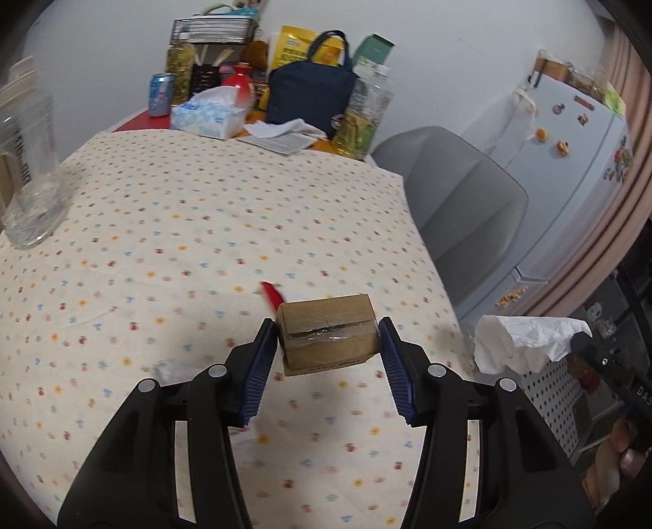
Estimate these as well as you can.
I want to know how far the small cardboard box at [328, 334] is from the camera.
a) 11 cm
b) 6 cm
a
what depth is the point at [130, 235] at
a) 21 cm
b) 4 cm
c) 6 cm
d) 12 cm
a
What's the z-distance of the tablecloth at [204, 228] from the camera?
a) 15 cm
b) 78 cm
c) 45 cm
d) 26 cm
d
Tell me how far into the scene the point at [525, 143] sits, measured from the camera.
a) 39 cm
b) 74 cm
b
Which has the larger depth value, the point at [342, 364] or the point at [232, 151]?
a) the point at [232, 151]
b) the point at [342, 364]
a
What's the 3D distance the point at [342, 364] to the point at [525, 143]?
a) 120 cm
b) 557 cm
c) 259 cm
a
Tell me: the point at [344, 221] or the point at [234, 213], which is nearer the camera?
a) the point at [234, 213]
b) the point at [344, 221]
a
